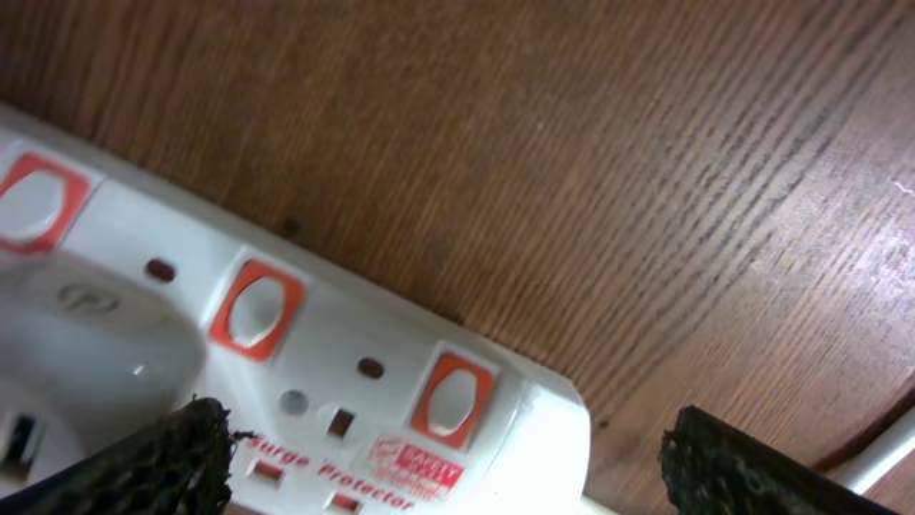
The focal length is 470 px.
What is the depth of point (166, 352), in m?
0.091
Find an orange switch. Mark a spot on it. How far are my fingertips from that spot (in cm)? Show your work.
Where the fingertips would meet: pixel (452, 426), depth ≈ 9.5 cm
Orange switch: pixel (459, 386), depth ≈ 12.1 cm
Forward = object depth − fingertip depth = 12.1 − 9.5 = 2.6 cm
Right of the fingertips ≈ 0.2 cm
Down from the fingertips ≈ -0.1 cm
Straight-line distance = √(forward² + right² + down²) = √(2.6² + 0.2² + (-0.1)²) = 2.6 cm
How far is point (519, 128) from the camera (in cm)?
13.0
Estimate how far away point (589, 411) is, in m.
0.151
